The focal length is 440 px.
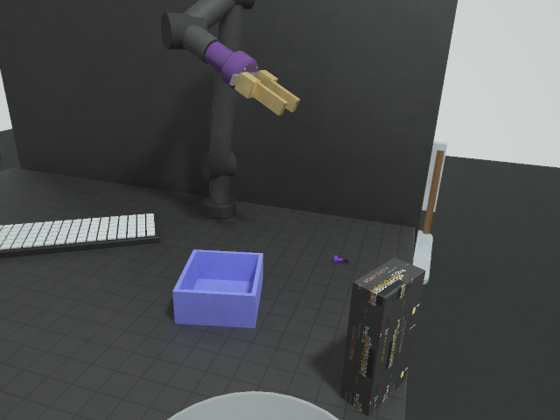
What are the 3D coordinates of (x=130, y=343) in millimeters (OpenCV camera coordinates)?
(-211, 189, 616)

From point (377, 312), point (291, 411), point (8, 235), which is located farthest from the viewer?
point (8, 235)

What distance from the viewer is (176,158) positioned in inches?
46.60

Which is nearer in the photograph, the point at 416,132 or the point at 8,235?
the point at 8,235

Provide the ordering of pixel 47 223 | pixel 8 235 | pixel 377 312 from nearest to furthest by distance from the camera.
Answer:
pixel 377 312
pixel 8 235
pixel 47 223

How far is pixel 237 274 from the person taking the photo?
0.765 meters

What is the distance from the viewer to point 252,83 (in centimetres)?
68.1

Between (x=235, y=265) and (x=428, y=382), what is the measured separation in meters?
1.264

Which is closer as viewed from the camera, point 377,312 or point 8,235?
point 377,312

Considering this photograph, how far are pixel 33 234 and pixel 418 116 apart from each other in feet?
2.774

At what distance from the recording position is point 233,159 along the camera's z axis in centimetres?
99.0

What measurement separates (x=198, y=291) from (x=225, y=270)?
12.8 cm

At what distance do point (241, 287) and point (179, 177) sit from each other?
1.787ft

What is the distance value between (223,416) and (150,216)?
0.657m

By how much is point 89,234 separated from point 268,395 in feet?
2.073

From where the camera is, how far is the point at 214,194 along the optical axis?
1009mm

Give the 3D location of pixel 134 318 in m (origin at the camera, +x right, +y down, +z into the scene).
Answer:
(-0.224, 0.166, 0.669)

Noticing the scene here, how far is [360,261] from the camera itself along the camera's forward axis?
33.72 inches

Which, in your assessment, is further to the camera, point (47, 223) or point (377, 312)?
point (47, 223)

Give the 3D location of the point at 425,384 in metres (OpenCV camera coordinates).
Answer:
(0.559, 0.670, 1.673)

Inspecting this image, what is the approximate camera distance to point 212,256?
754 mm

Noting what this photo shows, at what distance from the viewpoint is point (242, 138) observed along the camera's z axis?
1.104 metres

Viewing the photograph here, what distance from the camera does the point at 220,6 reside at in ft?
2.514
